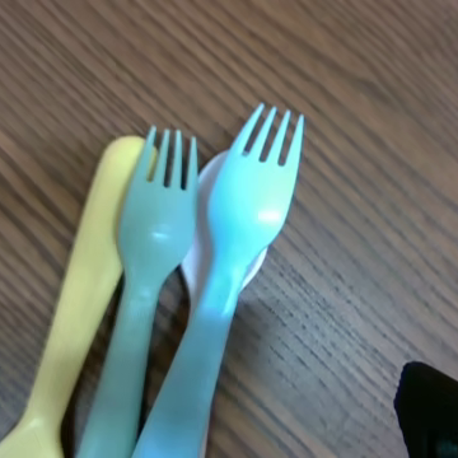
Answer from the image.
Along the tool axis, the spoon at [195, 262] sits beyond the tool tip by five centimetres.
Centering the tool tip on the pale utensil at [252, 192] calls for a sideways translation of two centimetres right.
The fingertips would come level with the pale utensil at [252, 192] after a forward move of six centimetres.
